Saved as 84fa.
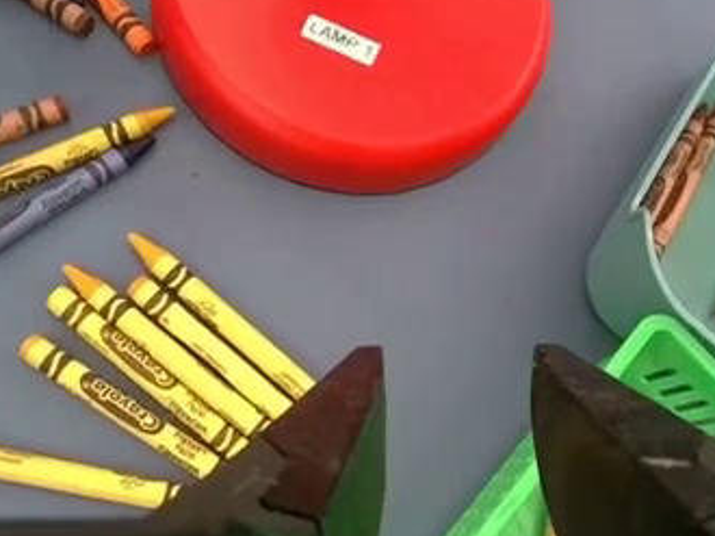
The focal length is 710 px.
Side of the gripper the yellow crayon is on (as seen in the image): left
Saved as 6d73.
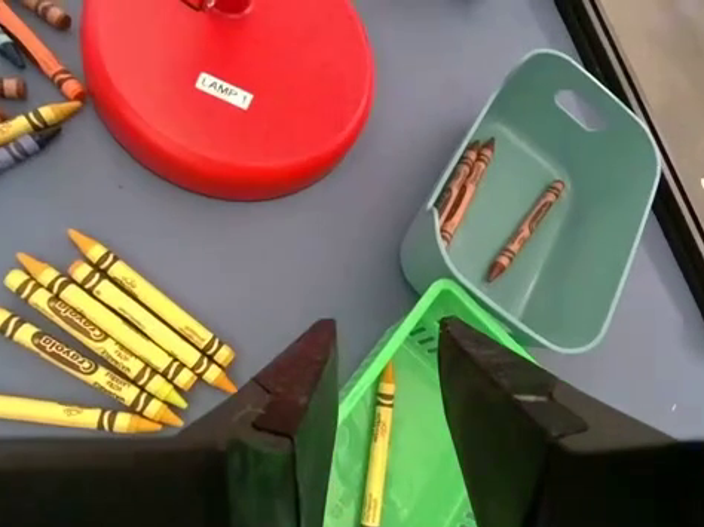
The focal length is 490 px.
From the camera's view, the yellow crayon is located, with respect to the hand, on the left.
